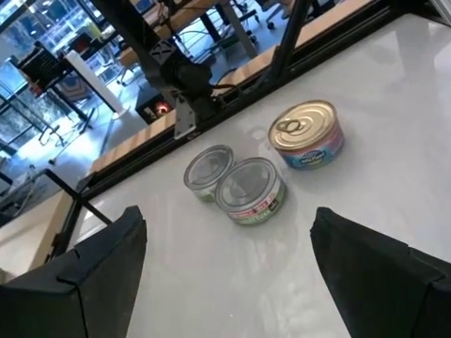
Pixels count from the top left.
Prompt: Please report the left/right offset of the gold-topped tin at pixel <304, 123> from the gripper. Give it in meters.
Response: right 0.118

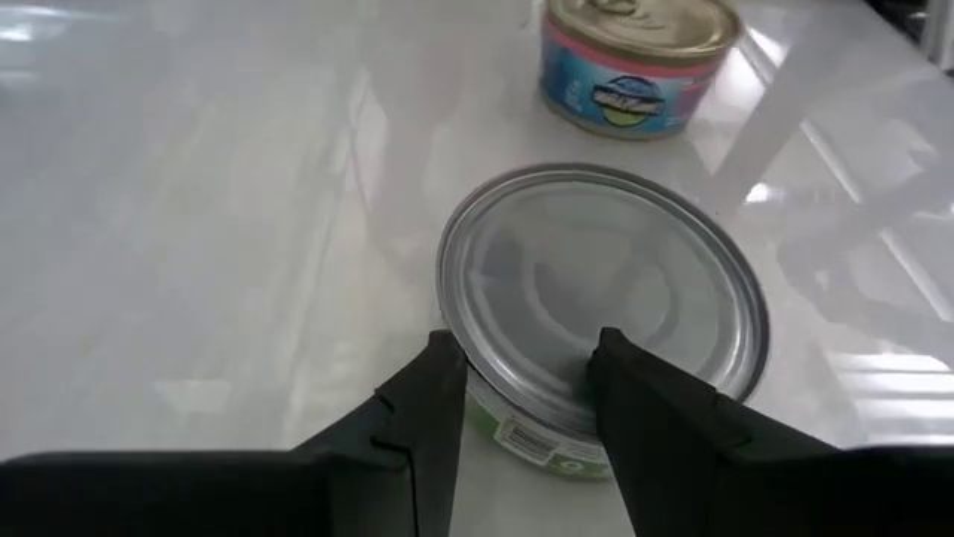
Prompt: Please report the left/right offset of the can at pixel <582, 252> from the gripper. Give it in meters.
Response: right 0.016

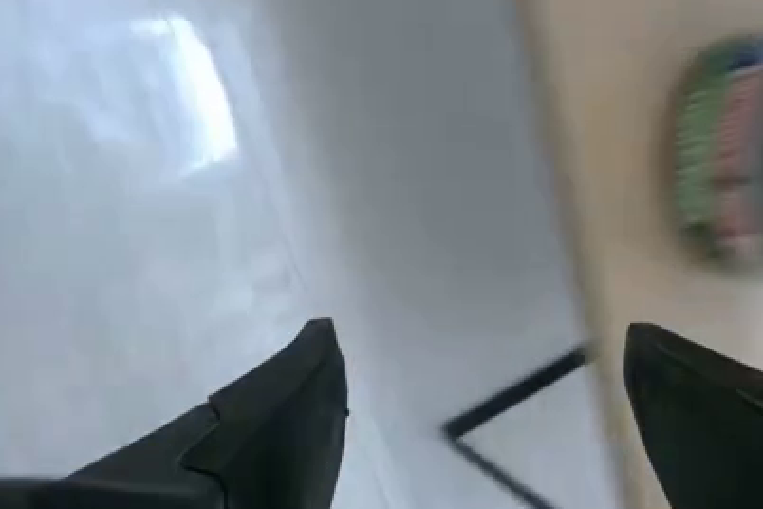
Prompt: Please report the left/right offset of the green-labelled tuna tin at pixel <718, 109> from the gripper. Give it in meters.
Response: right 0.069

